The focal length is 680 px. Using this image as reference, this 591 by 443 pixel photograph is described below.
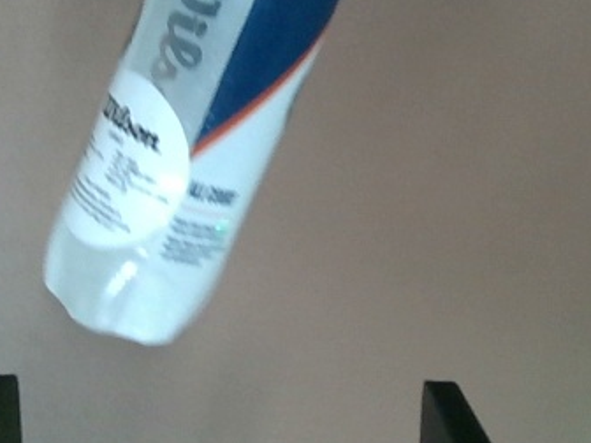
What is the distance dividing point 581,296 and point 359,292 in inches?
5.67

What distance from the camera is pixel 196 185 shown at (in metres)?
0.262

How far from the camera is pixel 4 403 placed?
0.143 metres

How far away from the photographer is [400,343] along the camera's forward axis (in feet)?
1.320

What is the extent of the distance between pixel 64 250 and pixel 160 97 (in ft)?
0.260

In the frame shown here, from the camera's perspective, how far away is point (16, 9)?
28.7 cm

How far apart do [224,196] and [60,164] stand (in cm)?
9.7

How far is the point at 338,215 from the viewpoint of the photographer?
0.363m

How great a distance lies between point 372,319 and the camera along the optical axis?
391 millimetres

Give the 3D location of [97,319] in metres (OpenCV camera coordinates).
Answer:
(-0.081, 0.040, 0.280)

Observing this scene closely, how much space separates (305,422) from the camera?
405 mm

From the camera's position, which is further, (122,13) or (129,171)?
(122,13)

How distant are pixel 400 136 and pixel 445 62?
0.044m

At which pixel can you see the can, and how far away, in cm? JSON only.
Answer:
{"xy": [206, 67], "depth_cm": 24.8}

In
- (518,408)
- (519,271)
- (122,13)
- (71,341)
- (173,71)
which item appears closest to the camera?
(173,71)

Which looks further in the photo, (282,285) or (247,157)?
(282,285)

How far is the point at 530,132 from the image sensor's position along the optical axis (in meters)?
0.376

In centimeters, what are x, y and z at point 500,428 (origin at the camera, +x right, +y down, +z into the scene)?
(12.8, 12.9, 44.5)
